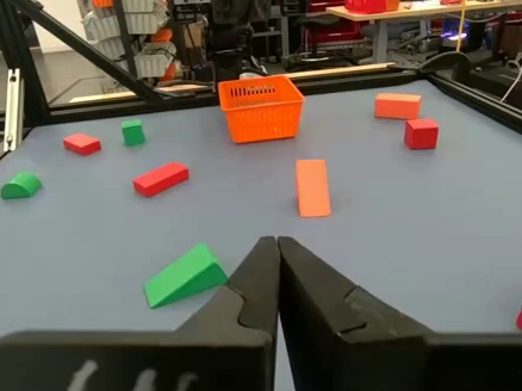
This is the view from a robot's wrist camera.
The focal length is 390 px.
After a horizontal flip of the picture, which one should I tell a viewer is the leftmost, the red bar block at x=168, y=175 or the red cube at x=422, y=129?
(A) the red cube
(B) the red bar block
A
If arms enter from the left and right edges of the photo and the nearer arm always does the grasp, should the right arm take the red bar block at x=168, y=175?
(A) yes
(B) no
B
